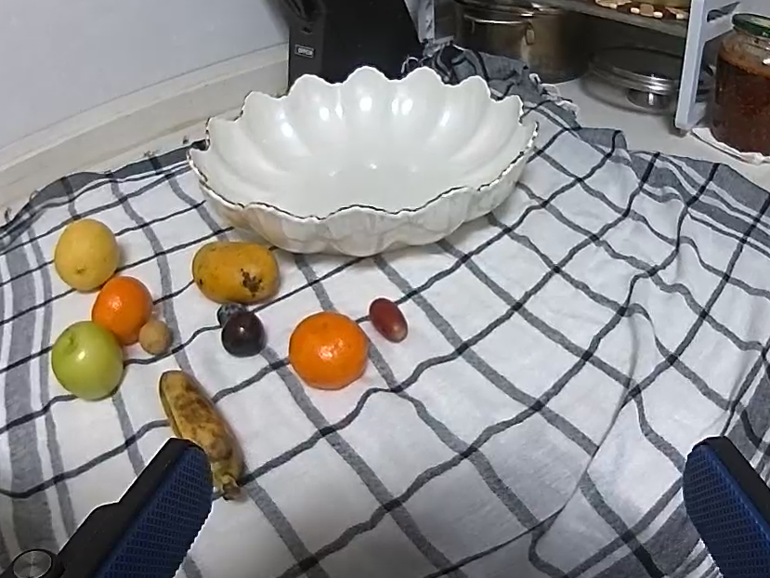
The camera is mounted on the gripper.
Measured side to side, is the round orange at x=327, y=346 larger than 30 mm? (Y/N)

Y

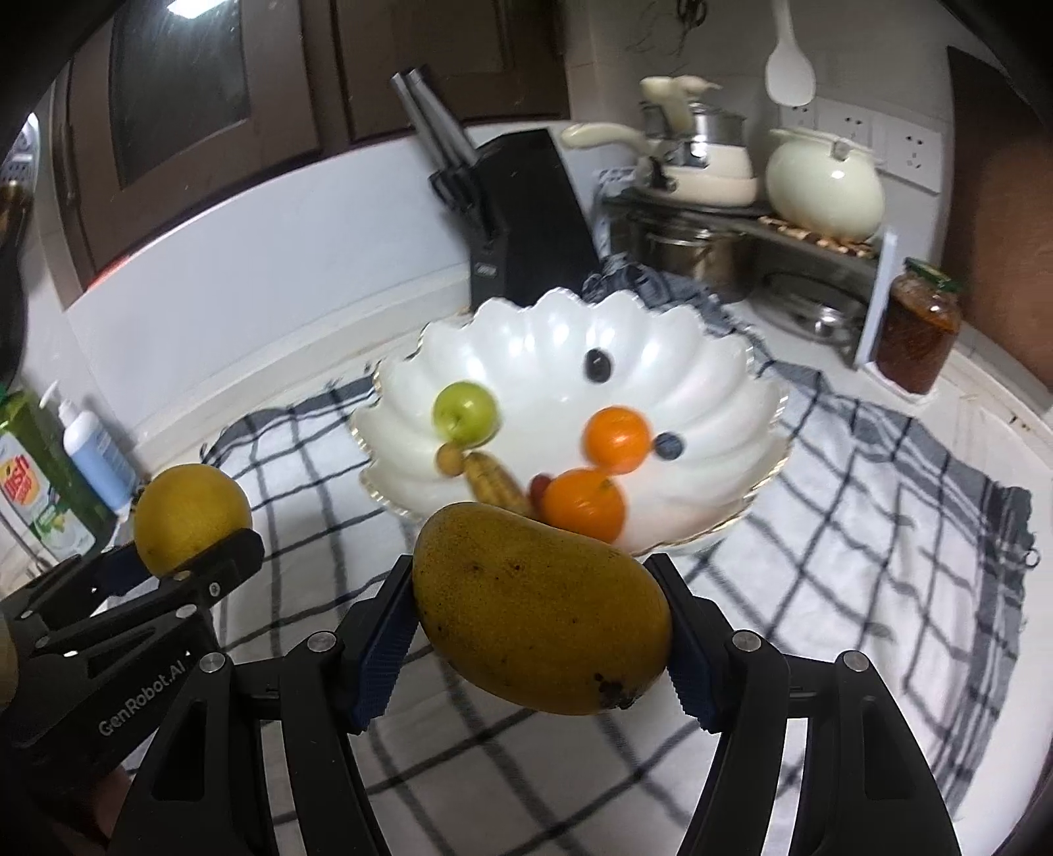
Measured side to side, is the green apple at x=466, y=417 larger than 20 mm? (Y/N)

Y

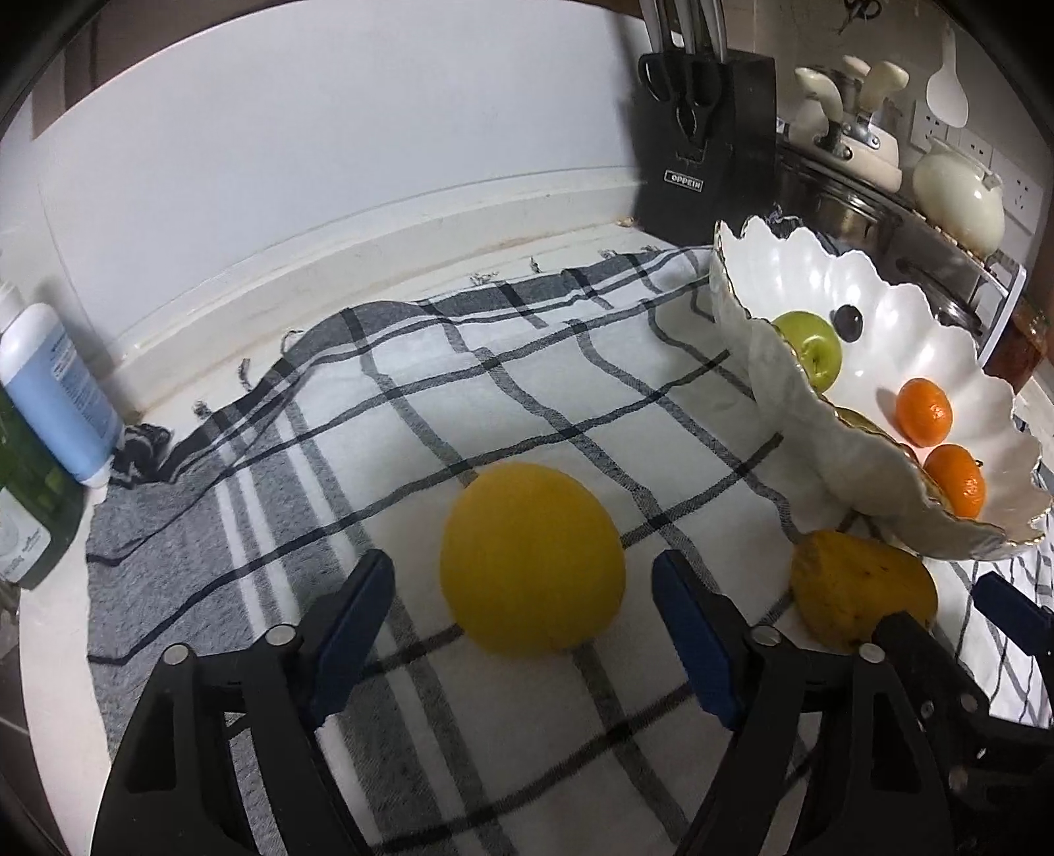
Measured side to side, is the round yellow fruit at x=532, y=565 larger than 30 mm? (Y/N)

Y

